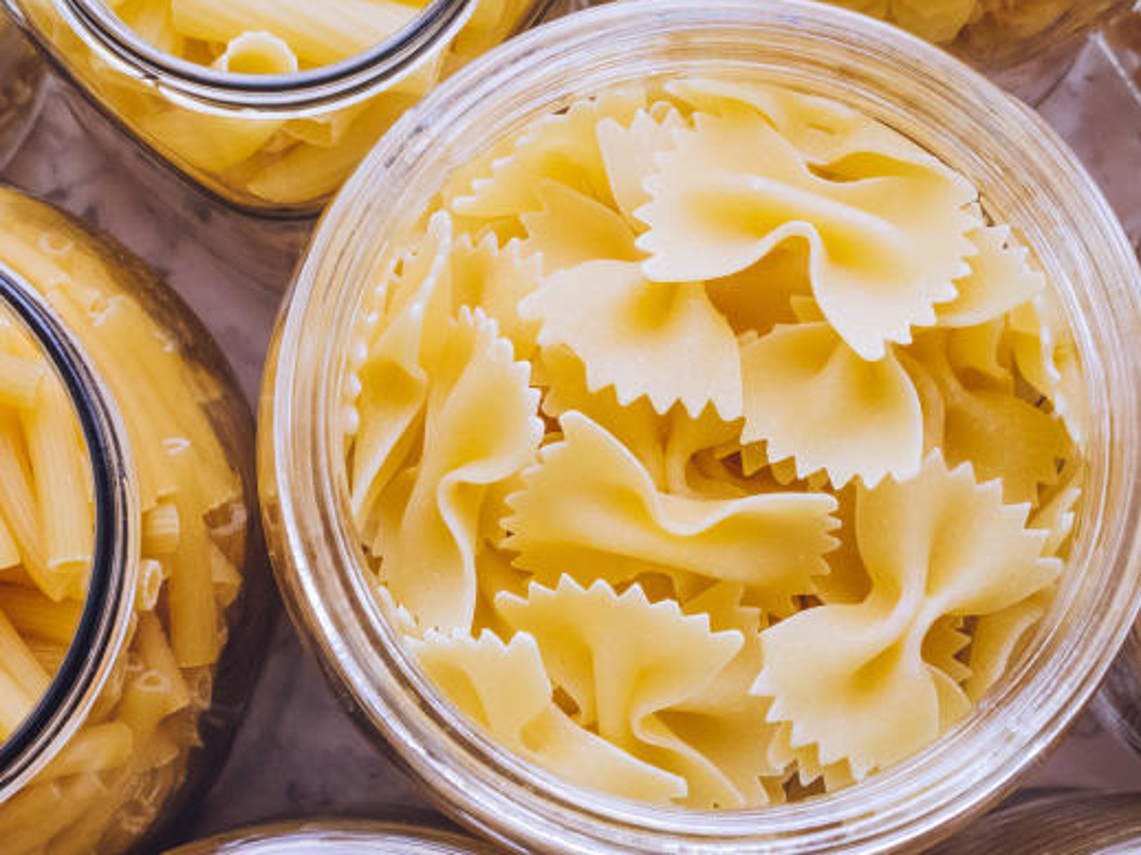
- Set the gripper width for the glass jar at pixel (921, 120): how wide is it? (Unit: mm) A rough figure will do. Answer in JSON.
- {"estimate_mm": 110}
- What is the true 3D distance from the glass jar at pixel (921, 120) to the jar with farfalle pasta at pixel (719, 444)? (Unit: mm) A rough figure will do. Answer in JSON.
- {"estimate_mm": 48}
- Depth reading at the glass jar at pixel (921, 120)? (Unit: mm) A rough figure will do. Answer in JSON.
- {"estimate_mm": 319}
